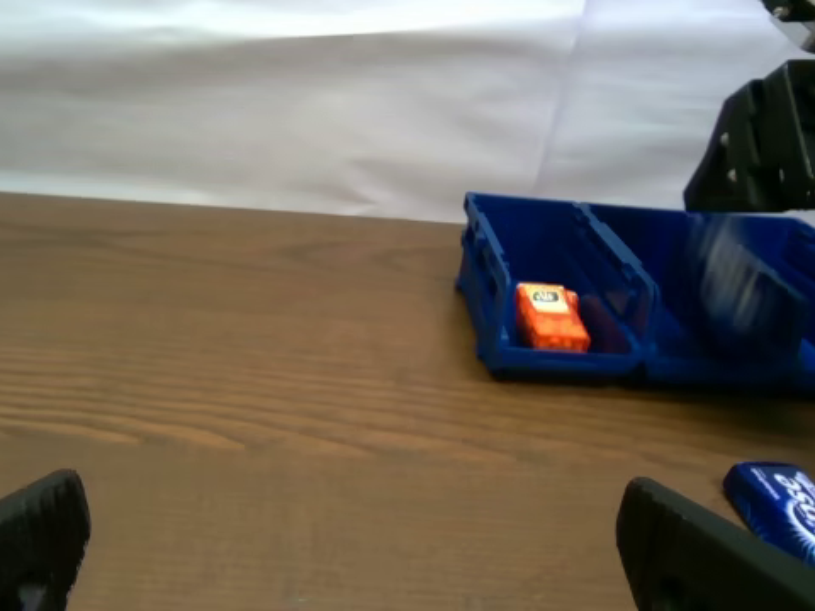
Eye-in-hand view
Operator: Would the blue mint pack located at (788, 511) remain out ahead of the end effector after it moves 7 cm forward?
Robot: Yes
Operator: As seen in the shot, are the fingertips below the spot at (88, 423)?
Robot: Yes
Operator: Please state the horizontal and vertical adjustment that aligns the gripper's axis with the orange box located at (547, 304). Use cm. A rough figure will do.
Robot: 13 cm to the right, 10 cm down
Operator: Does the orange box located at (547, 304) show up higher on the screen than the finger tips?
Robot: Yes
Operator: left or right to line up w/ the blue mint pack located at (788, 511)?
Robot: Right
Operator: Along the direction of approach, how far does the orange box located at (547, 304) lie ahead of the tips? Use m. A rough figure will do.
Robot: 0.29 m
